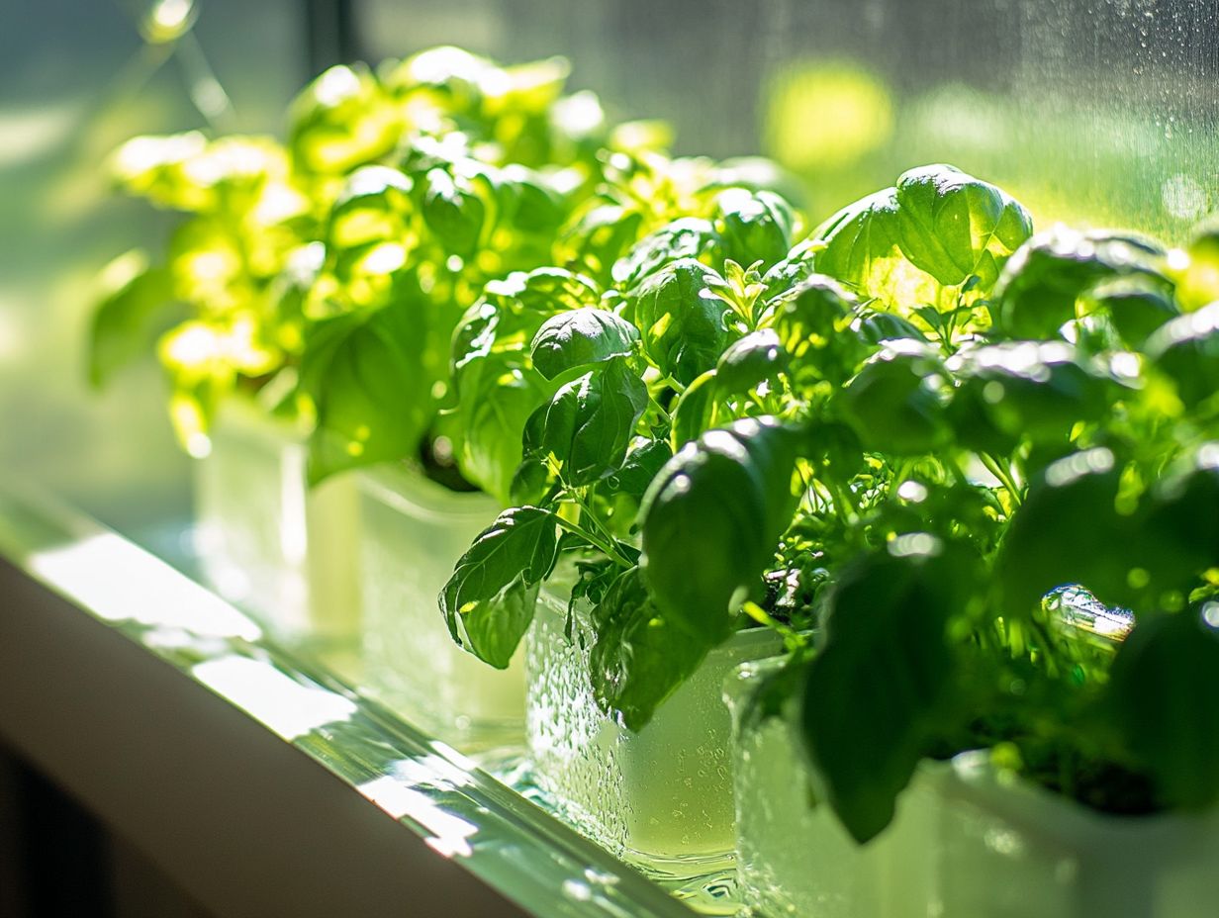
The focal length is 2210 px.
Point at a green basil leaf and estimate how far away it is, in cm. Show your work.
Location: (882, 676)
Endpoints: (847, 829), (918, 534)
Size in the image = √((918 - 847)² + (829 - 534)²) = 303 px
True size ≈ 7.8 cm
Depth = focal length × true size / size in the image = 2210 × 7.8 / 303 = 56.9 cm
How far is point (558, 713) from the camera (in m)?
0.76
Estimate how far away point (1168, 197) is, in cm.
80.7
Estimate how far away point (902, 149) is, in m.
0.97
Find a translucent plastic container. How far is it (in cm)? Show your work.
Location: (642, 767)
Endpoints: (532, 625), (730, 865)
Size in the image = √((730 - 532)² + (865 - 625)²) = 311 px
True size ≈ 10.2 cm
Depth = focal length × true size / size in the image = 2210 × 10.2 / 311 = 72.5 cm
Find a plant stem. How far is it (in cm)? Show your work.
Location: (593, 539)
Endpoints: (556, 513), (633, 566)
Size in the image = √((633 - 556)² + (566 - 513)²) = 93 px
True size ≈ 2.9 cm
Depth = focal length × true size / size in the image = 2210 × 2.9 / 93 = 68.9 cm
